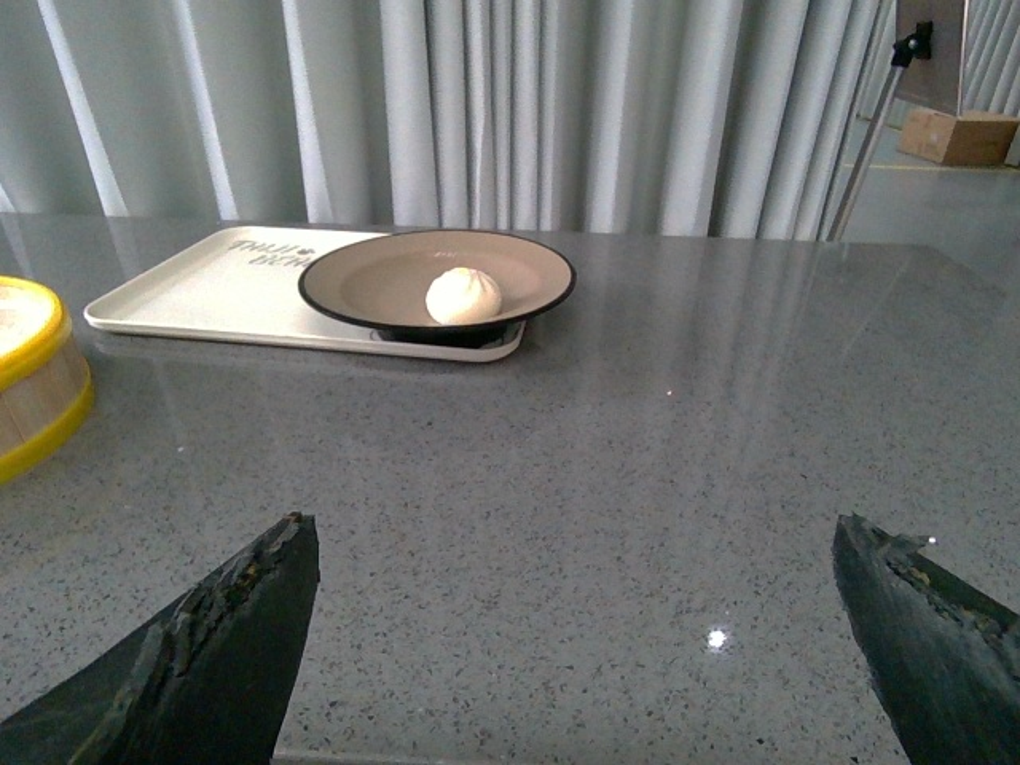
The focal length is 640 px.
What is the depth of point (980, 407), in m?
0.450
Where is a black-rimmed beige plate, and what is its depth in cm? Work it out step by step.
Pixel: (370, 282)
Edges: (298, 282), (569, 291)
Apparent size = sqrt((569 - 298)^2 + (291 - 282)^2) = 271 px
Physical size: about 21.4 cm
Depth = focal length * physical size / apparent size = 640 * 21.4 / 271 = 50.5 cm
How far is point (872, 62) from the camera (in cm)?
68.4
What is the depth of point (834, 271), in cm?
68.5
